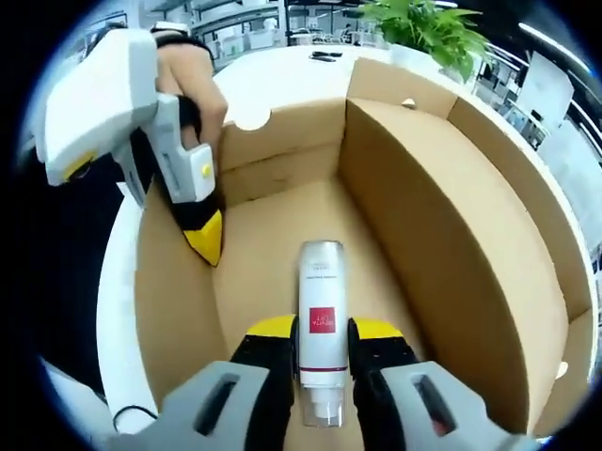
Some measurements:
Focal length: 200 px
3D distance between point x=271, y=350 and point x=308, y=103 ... 16.2 centimetres
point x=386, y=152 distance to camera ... 12.2 centimetres
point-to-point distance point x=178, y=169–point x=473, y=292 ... 17.4 centimetres
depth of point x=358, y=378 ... 6.4 centimetres
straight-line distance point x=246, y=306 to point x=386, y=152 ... 15.7 centimetres
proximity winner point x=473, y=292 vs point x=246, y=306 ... Point x=473, y=292
